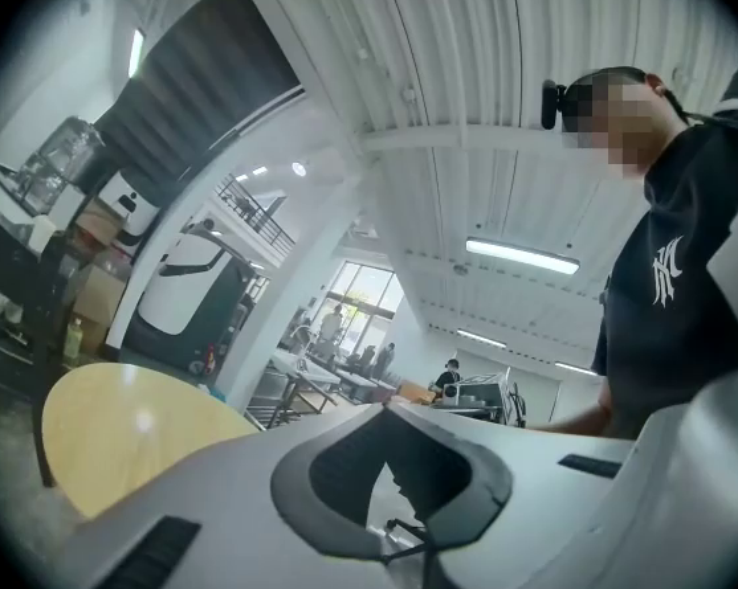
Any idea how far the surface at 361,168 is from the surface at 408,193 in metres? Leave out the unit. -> 0.64
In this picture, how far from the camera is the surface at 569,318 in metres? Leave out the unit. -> 2.39
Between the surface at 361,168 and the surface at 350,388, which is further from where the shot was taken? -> surface at 350,388
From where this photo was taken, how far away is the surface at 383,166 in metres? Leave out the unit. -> 1.94
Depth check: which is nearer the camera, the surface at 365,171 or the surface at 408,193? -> surface at 365,171
